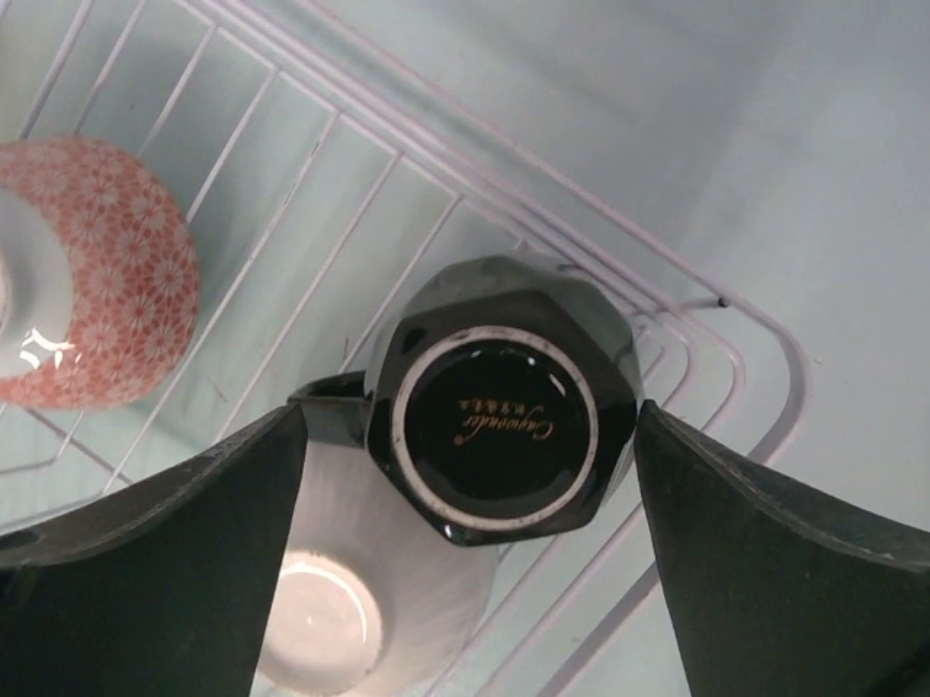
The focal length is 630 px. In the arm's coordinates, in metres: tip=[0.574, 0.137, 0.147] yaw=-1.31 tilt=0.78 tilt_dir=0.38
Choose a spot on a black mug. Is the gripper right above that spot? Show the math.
Black mug: pixel (488, 407)
Where the gripper would land: (468, 419)
Error right in the picture ≈ 0.006 m
Error up in the picture ≈ 0.006 m
Picture right, in the arm's axes = (cos(yaw), sin(yaw)) = (cos(-1.31), sin(-1.31)) = (0.258, -0.966)
Picture up, in the arm's axes = (-sin(yaw), cos(yaw)) = (0.966, 0.258)
Move = error right × picture right + error up × picture up = 0.006 × (0.258, -0.966) + 0.006 × (0.966, 0.258) = (0.007, -0.004) m
New position = tip + move = (0.574, 0.137) + (0.007, -0.004) = (0.581, 0.133) m
Length of the move = √(0.007² + (-0.004)²) = 0.008 m
Lined up (within 0.02 m)? 0.008 < 0.02, so yes
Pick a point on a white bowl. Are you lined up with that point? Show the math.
White bowl: pixel (381, 596)
Where the gripper would land: (468, 419)
Error right in the picture ≈ -0.034 m
Error up in the picture ≈ -0.069 m
Picture right, in the arm's axes = (cos(yaw), sin(yaw)) = (cos(-1.31), sin(-1.31)) = (0.258, -0.966)
Picture up, in the arm's axes = (-sin(yaw), cos(yaw)) = (0.966, 0.258)
Move = error right × picture right + error up × picture up = -0.034 × (0.258, -0.966) + (-0.069) × (0.966, 0.258) = (-0.075, 0.015) m
New position = tip + move = (0.574, 0.137) + (-0.075, 0.015) = (0.499, 0.152) m
Length of the move = √((-0.075)² + 0.015²) = 0.076 m
Lined up (within 0.02 m)? 0.076 ≥ 0.02, so no
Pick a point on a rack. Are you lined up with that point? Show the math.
Rack: pixel (394, 192)
Where the gripper would land: (468, 419)
Error right in the picture ≈ -0.048 m
Error up in the picture ≈ 0.071 m
Picture right, in the arm's axes = (cos(yaw), sin(yaw)) = (cos(-1.31), sin(-1.31)) = (0.258, -0.966)
Picture up, in the arm's axes = (-sin(yaw), cos(yaw)) = (0.966, 0.258)
Move = error right × picture right + error up × picture up = -0.048 × (0.258, -0.966) + 0.071 × (0.966, 0.258) = (0.056, 0.065) m
New position = tip + move = (0.574, 0.137) + (0.056, 0.065) = (0.630, 0.202) m
Length of the move = √(0.056² + 0.065²) = 0.086 m
Lined up (within 0.02 m)? 0.086 ≥ 0.02, so no
